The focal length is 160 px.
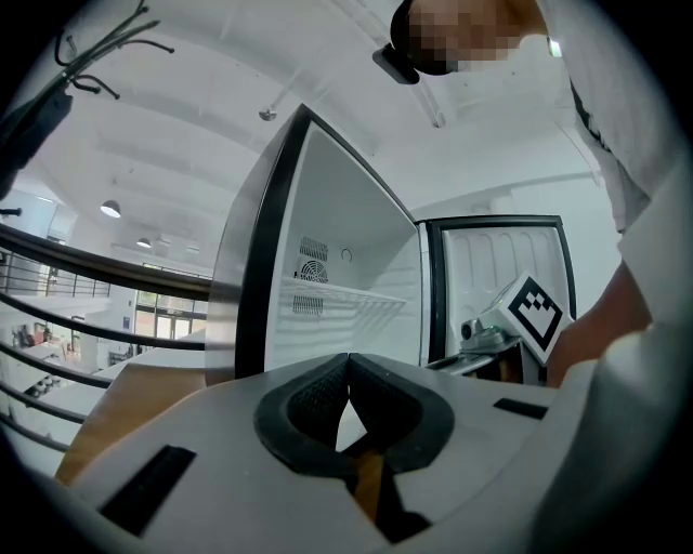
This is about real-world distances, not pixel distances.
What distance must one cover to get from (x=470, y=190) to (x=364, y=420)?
2415 millimetres

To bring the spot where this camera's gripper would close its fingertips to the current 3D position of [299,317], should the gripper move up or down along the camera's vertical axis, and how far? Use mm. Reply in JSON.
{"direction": "down", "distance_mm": 48}

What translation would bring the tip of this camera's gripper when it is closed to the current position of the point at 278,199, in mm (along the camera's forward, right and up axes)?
(40, -77, 131)

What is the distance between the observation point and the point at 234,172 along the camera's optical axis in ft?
9.199

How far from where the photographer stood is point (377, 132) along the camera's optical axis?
2.316m

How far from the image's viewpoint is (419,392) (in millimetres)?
59

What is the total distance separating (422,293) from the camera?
44.6cm

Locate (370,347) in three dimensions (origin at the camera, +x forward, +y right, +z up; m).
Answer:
(0.477, 0.072, -0.222)

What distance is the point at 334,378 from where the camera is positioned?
3.40 inches

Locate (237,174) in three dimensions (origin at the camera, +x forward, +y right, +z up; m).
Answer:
(2.882, -2.430, 2.244)

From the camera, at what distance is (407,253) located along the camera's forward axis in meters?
0.479

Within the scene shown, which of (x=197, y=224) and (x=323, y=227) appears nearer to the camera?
(x=323, y=227)

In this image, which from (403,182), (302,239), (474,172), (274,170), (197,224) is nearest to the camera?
(274,170)

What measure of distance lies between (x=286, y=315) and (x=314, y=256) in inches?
6.80

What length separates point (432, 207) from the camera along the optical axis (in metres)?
2.005

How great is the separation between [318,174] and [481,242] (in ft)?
1.595

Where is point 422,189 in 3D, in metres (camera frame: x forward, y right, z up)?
(2.052, 1.068, 1.225)

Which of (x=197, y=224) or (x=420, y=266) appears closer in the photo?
(x=420, y=266)

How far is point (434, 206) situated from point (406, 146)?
1.340 m

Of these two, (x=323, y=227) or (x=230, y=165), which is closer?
(x=323, y=227)

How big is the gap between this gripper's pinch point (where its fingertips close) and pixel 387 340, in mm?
390

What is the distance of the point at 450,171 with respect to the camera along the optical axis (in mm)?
1788

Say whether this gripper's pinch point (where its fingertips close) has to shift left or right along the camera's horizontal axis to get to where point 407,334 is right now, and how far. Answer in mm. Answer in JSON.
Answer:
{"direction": "right", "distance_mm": 162}

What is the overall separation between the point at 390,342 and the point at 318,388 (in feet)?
1.392

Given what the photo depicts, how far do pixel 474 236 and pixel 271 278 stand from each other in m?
0.551

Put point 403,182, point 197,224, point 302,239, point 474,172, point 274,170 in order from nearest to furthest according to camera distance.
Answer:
point 274,170 < point 302,239 < point 474,172 < point 403,182 < point 197,224

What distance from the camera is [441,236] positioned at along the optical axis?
460 millimetres
